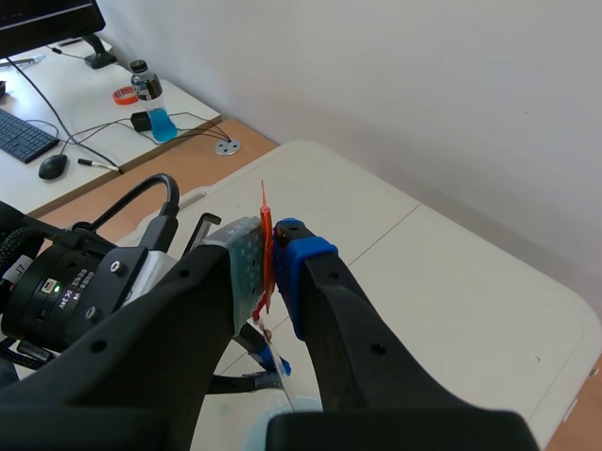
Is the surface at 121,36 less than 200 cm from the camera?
yes
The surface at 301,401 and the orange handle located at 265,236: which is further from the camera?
the surface at 301,401
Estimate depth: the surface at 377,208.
56.7 cm
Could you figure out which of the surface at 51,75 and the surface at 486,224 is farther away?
the surface at 51,75
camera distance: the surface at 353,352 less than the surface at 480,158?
yes
